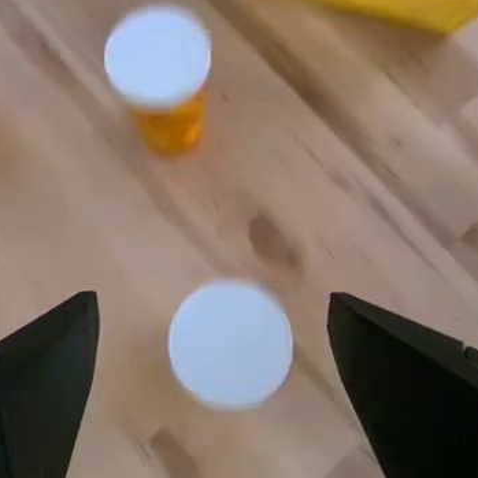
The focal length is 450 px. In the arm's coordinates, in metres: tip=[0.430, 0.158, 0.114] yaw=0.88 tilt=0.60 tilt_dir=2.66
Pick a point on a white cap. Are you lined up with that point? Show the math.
White cap: pixel (232, 343)
Going straight down, the gripper lands at: (228, 315)
Gap right in the image ≈ 0.001 m
Gap up in the image ≈ -0.009 m
Image right, in the arm's axes = (cos(yaw), sin(yaw)) = (cos(0.88), sin(0.88)) = (0.637, 0.771)
Image up, in the arm's axes = (-sin(yaw), cos(yaw)) = (-0.771, 0.637)
Move = gap right * image right + gap up * image up = 0.001 * (0.637, 0.771) + (-0.009) * (-0.771, 0.637) = (0.008, -0.005) m
Goal = tip + move = (0.430, 0.158) + (0.008, -0.005) = (0.438, 0.153) m
Length of the move = sqrt(0.008^2 + (-0.005)^2) = 0.009 m
Lined up (within 0.02 m)? 0.009 < 0.02, so yes
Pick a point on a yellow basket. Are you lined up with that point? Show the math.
Yellow basket: pixel (433, 6)
Going straight down, the gripper lands at: (228, 315)
Gap right in the image ≈ 0.105 m
Gap up in the image ≈ 0.154 m
Image right, in the arm's axes = (cos(yaw), sin(yaw)) = (cos(0.88), sin(0.88)) = (0.637, 0.771)
Image up, in the arm's axes = (-sin(yaw), cos(yaw)) = (-0.771, 0.637)
Move = gap right * image right + gap up * image up = 0.105 * (0.637, 0.771) + 0.154 * (-0.771, 0.637) = (-0.052, 0.179) m
Goal = tip + move = (0.430, 0.158) + (-0.052, 0.179) = (0.378, 0.337) m
Length of the move = sqrt((-0.052)^2 + 0.179^2) = 0.186 m
Lined up (within 0.02 m)? 0.186 >= 0.02, so no
